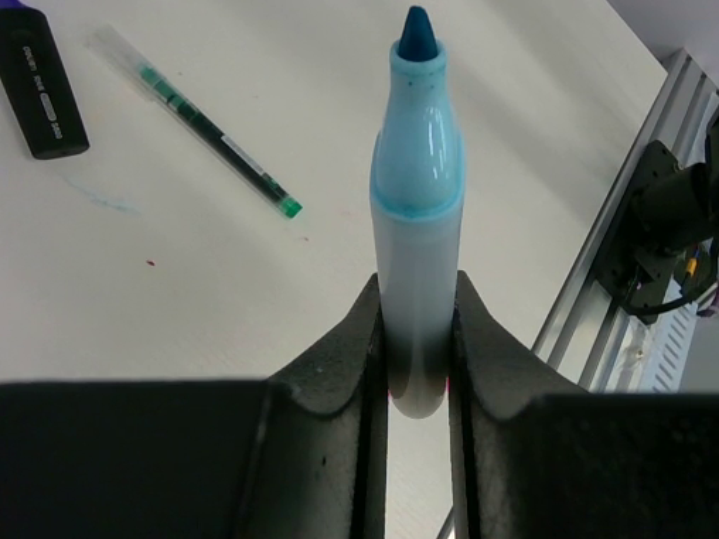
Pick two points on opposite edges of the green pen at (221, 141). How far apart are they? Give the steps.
Real size ~ 14.5 cm
Edges: (96, 31), (299, 210)
Apparent size = sqrt((299 - 96)**2 + (210 - 31)**2) = 271 px
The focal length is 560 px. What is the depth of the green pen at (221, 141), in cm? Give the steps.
Depth = focal length * real size / apparent size = 560 * 14.5 / 271 = 30.0 cm
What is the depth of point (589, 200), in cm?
47.7
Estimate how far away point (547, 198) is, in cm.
44.7
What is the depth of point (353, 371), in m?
0.083
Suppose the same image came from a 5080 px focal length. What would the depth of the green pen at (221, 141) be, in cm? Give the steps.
Depth = focal length * real size / apparent size = 5080 * 14.5 / 271 = 271.8 cm
